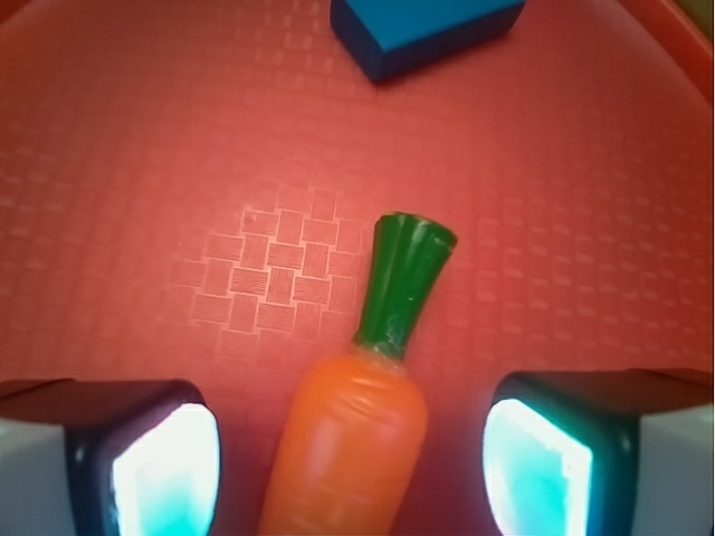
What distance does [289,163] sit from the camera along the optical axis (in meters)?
0.107

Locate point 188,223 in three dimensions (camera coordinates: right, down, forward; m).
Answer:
(-0.042, -0.014, 0.100)

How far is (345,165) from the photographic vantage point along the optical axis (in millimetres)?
108

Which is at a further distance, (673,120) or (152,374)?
(673,120)

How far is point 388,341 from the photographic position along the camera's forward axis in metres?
0.078

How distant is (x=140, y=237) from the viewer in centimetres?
9.8

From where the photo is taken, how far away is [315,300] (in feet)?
0.324

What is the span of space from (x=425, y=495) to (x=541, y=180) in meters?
0.098

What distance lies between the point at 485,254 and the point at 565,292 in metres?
0.027

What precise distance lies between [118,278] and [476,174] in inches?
4.18

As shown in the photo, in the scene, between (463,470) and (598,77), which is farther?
(598,77)

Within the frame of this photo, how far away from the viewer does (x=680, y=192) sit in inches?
4.67

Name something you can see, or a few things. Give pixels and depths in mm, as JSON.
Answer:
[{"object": "blue block", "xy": [425, 29], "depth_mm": 107}]

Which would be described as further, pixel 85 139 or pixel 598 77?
pixel 598 77

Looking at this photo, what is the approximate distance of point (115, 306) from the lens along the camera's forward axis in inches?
3.70

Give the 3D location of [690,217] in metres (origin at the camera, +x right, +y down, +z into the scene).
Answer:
(0.123, -0.020, 0.117)

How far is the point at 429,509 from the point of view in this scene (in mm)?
91

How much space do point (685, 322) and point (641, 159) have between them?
5.7 centimetres
